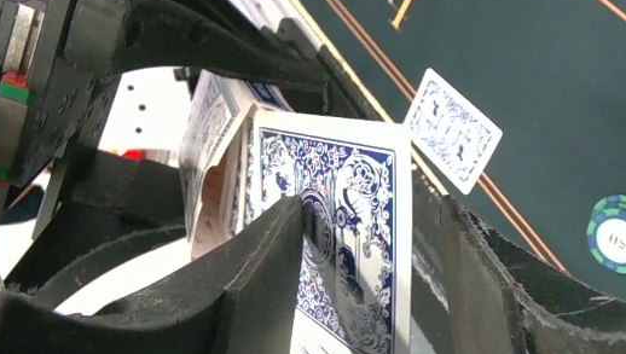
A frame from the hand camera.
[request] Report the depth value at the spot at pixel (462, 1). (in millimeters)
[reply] 378 millimeters.
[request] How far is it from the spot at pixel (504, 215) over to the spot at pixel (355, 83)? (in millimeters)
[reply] 198 millimeters.
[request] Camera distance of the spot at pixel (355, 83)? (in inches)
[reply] 19.7 inches.
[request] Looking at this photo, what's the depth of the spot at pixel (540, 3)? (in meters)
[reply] 0.324 meters.
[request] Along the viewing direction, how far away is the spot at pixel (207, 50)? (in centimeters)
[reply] 17.5 centimeters.
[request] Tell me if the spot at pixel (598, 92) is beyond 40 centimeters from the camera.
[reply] No.
